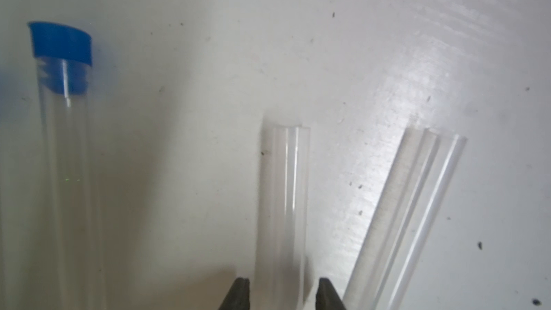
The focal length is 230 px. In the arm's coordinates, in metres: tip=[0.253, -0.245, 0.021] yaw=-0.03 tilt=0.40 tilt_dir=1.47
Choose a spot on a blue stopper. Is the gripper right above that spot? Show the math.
Blue stopper: pixel (59, 42)
Spot straight below the gripper: (283, 279)
Offset right in the picture ≈ -0.078 m
Offset up in the picture ≈ 0.090 m
Picture right, in the arm's axes = (cos(yaw), sin(yaw)) = (cos(-0.03), sin(-0.03)) = (1.000, -0.030)
Picture up, in the arm's axes = (-sin(yaw), cos(yaw)) = (0.030, 1.000)
Move = offset right × picture right + offset up × picture up = -0.078 × (1.000, -0.030) + 0.090 × (0.030, 1.000) = (-0.075, 0.092) m
Goal = tip + move = (0.253, -0.245) + (-0.075, 0.092) = (0.178, -0.153) m
Length of the move = √((-0.075)² + 0.092²) = 0.119 m
Lined up (within 0.02 m)? 0.119 ≥ 0.02, so no
